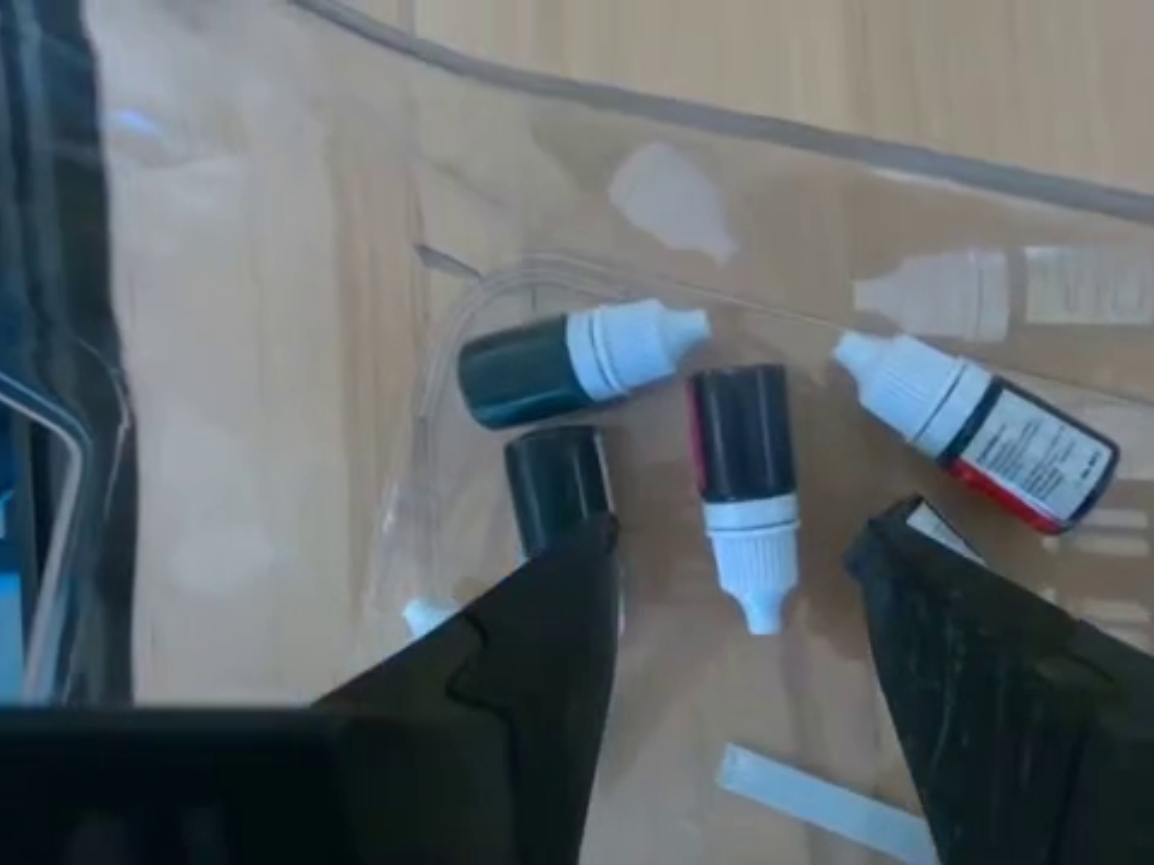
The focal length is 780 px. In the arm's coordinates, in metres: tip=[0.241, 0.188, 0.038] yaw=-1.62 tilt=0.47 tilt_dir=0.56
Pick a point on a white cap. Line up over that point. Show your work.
White cap: at (753, 553)
Going straight down, the gripper lands at: (778, 540)
Gap right in the picture ≈ -0.005 m
Gap up in the picture ≈ -0.003 m
Picture right, in the arm's axes = (cos(yaw), sin(yaw)) = (cos(-1.62), sin(-1.62)) = (-0.049, -0.999)
Picture up, in the arm's axes = (-sin(yaw), cos(yaw)) = (0.999, -0.049)
Move = gap right · picture right + gap up · picture up = -0.005 · (-0.049, -0.999) + (-0.003) · (0.999, -0.049) = (-0.003, 0.005) m
Target = tip + move = (0.241, 0.188) + (-0.003, 0.005) = (0.238, 0.193) m
Length of the move = √((-0.003)² + 0.005²) = 0.006 m
Already lined up (within 0.02 m)? 0.006 < 0.02, so yes
